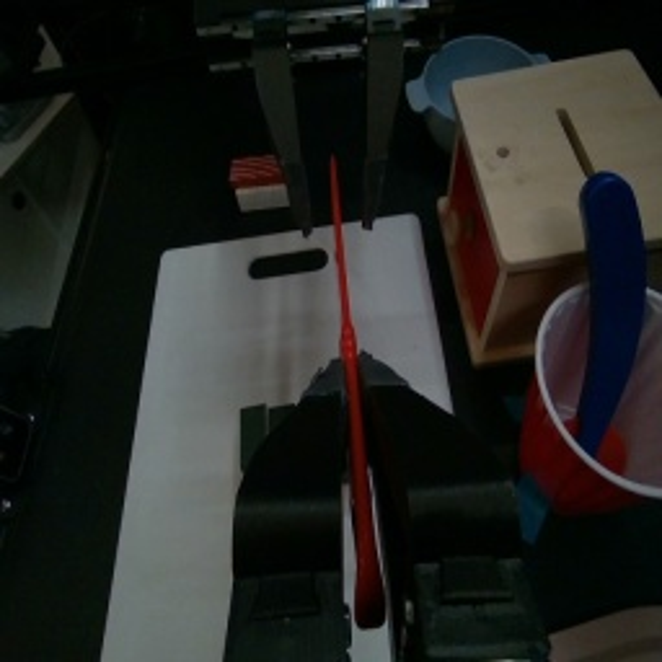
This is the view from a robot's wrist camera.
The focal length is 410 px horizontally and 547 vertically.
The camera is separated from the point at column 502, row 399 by 13.3 in.
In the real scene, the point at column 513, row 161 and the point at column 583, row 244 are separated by 2.6 in, point to point.
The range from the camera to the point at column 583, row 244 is 10.3 in.
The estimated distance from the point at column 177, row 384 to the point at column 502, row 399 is 11.2 in.
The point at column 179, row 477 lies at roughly 13.0 in from the camera.
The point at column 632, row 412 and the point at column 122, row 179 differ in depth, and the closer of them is the point at column 632, row 412.
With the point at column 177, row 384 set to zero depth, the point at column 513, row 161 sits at -2.9 in.
